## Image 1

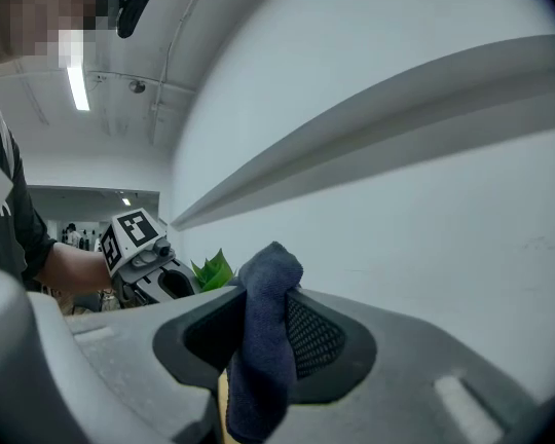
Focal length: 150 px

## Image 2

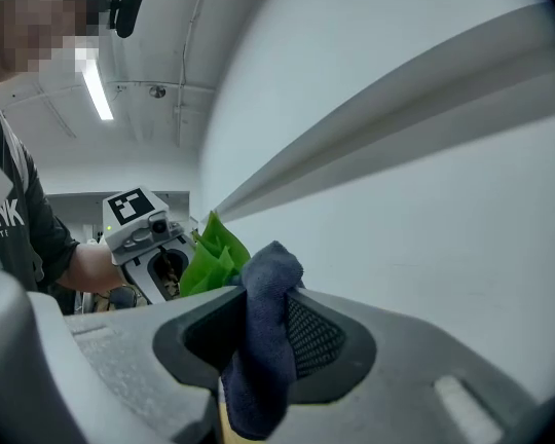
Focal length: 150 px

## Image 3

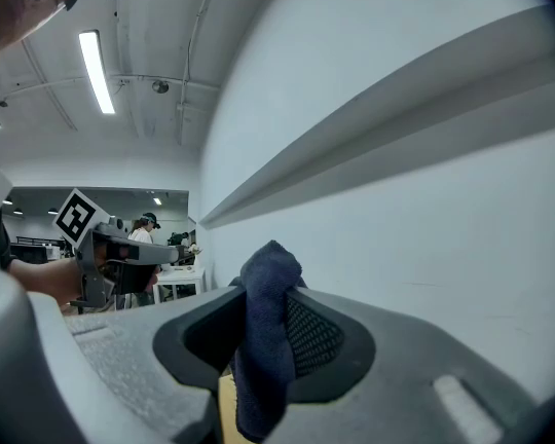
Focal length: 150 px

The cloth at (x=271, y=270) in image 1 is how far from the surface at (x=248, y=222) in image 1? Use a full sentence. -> The distance separating the surface at (x=248, y=222) in image 1 and the cloth at (x=271, y=270) in image 1 is roughly 30.8 inches.
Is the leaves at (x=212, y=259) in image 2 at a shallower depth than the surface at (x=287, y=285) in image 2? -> No
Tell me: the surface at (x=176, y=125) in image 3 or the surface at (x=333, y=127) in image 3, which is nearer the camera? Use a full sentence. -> Of the surface at (x=176, y=125) in image 3 and the surface at (x=333, y=127) in image 3, the camera is closer to the surface at (x=333, y=127) in image 3.
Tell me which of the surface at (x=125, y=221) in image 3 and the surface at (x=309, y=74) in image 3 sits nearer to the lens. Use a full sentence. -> Between the surface at (x=125, y=221) in image 3 and the surface at (x=309, y=74) in image 3, the lens is nearest to the surface at (x=309, y=74) in image 3.
